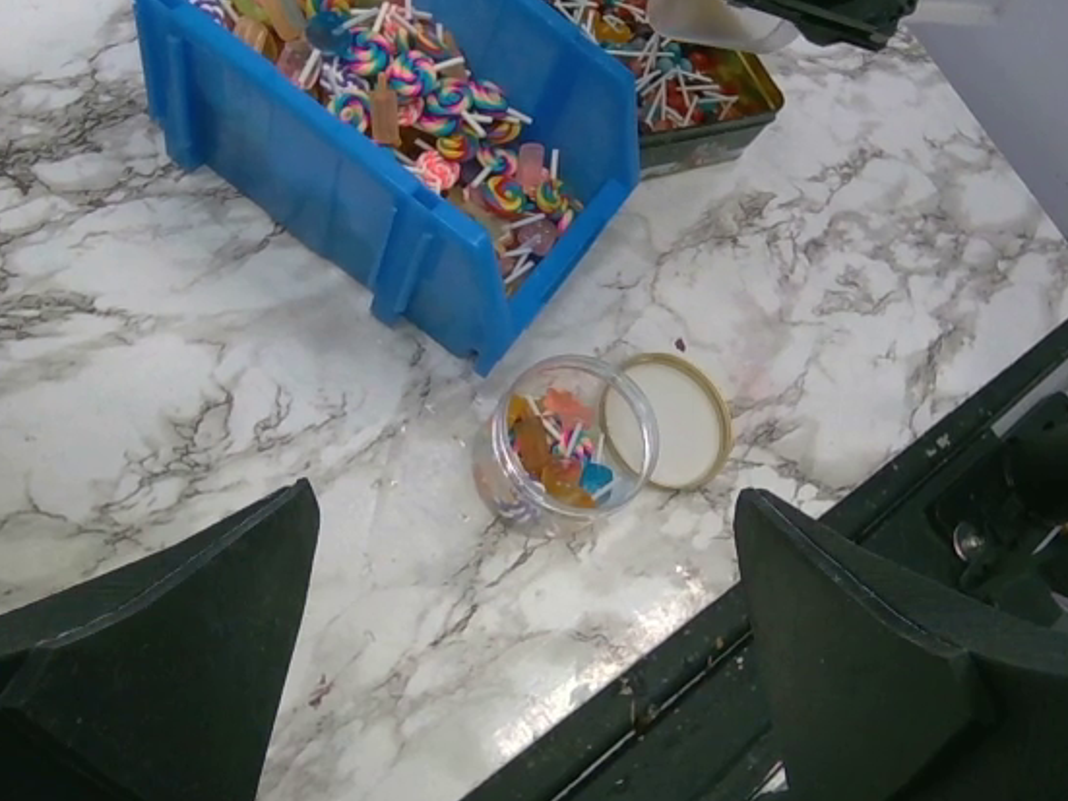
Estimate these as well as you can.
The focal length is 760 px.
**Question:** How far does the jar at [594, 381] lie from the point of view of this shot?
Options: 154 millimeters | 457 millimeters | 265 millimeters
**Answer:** 457 millimeters

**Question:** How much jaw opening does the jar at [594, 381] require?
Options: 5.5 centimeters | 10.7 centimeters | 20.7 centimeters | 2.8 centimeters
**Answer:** 10.7 centimeters

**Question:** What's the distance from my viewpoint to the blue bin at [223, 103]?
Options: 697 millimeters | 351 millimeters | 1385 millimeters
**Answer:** 351 millimeters

